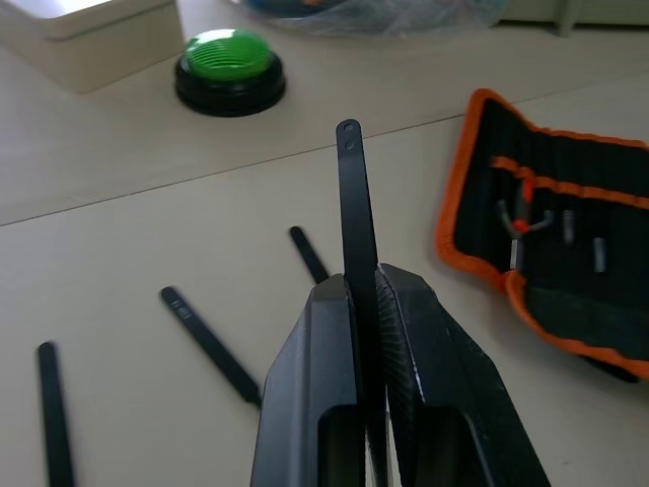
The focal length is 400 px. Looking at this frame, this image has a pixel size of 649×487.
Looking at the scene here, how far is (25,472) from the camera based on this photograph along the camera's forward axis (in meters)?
0.149

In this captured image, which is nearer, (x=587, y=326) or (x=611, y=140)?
(x=587, y=326)

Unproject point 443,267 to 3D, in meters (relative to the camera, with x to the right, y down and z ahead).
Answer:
(0.068, 0.014, 0.225)

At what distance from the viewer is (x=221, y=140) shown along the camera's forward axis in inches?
11.06

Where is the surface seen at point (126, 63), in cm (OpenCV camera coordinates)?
(-15.7, -14.2, 31.4)

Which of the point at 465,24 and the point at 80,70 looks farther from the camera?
the point at 465,24

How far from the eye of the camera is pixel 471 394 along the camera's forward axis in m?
0.059

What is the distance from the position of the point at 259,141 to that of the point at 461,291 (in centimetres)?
16.9

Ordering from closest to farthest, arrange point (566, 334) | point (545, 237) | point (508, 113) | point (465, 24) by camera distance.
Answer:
point (566, 334) → point (545, 237) → point (508, 113) → point (465, 24)

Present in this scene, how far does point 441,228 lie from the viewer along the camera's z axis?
23.2 centimetres

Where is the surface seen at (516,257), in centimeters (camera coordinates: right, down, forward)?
(10.8, 0.8, 22.2)

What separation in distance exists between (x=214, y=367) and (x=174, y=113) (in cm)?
20.4

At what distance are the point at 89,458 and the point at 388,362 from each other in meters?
0.144

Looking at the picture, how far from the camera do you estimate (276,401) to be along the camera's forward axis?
0.062 meters

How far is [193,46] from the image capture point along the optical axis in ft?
0.972

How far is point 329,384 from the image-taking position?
0.197 ft

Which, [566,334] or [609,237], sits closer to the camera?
[566,334]

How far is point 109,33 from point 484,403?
34.5cm

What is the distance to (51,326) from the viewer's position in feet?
0.610

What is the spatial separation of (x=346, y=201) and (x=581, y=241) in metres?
0.193

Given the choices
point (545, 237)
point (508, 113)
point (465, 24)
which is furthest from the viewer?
point (465, 24)

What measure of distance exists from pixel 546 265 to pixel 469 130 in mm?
110

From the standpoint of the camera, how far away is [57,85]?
0.310 metres
